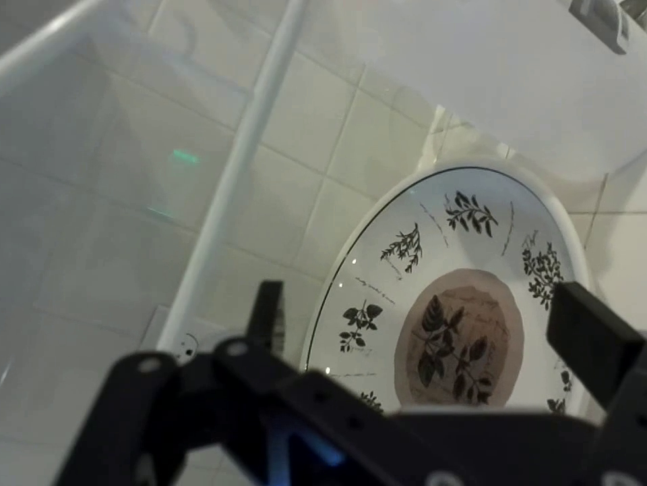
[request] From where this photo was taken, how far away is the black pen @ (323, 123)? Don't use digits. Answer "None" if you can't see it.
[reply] None
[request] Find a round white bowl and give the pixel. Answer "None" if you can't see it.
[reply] (469, 253)
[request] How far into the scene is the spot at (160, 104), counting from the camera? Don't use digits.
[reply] nineteen inches
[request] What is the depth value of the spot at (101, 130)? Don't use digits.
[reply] eighteen inches
